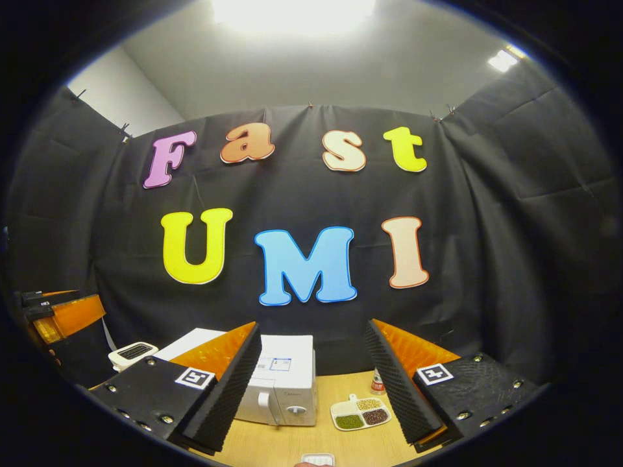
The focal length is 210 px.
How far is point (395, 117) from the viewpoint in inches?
32.09

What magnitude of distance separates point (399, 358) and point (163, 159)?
104.5cm

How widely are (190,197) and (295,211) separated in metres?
0.417

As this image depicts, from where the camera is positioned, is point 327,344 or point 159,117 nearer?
point 327,344

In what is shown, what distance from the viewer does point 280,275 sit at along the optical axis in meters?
0.673

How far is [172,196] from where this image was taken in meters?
0.683

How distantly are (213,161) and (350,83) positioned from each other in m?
1.390

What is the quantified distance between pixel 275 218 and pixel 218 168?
0.336m

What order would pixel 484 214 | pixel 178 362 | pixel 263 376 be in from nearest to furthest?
pixel 178 362
pixel 263 376
pixel 484 214

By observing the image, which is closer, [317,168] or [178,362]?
[178,362]

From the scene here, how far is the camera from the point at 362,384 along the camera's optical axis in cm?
49.9

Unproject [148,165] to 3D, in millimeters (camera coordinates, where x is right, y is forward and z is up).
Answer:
(-755, 689, 368)

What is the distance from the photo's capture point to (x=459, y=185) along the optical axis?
2.359 feet

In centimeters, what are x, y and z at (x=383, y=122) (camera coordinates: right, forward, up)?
(34.1, 80.4, 59.4)

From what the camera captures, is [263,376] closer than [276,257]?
Yes

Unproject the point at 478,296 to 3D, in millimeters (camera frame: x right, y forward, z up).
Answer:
(691, 607, -288)

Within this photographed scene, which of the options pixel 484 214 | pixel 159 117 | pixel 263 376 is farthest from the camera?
pixel 159 117

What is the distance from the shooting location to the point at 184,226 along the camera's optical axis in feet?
2.191

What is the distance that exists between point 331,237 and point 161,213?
0.680 meters

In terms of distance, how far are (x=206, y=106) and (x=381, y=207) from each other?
6.614 ft

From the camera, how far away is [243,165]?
723 mm

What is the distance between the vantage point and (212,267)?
0.652 m

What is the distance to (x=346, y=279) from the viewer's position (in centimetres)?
68.0
